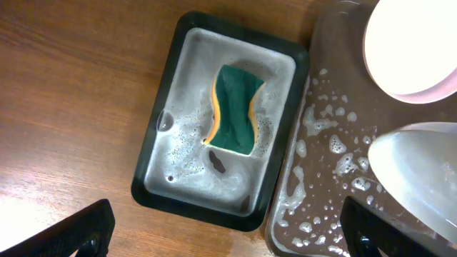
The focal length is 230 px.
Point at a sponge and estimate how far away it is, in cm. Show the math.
Position in the image: (235, 111)
Opposite edges: (231, 149), (241, 69)
Span in pixels = √((241 - 231)² + (149 - 69)²) = 81 px
Real span ≈ 11.1 cm
Depth = focal length × real span / span in pixels = 230 × 11.1 / 81 = 31.5 cm
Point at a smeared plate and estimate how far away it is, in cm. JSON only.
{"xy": [414, 50], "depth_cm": 36.3}
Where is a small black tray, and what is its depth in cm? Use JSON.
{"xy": [153, 153], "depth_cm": 34.1}
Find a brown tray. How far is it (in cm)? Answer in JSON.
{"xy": [321, 164], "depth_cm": 36.3}
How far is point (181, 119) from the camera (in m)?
0.343
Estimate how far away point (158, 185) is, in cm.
34.3
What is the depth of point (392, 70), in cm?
36.3
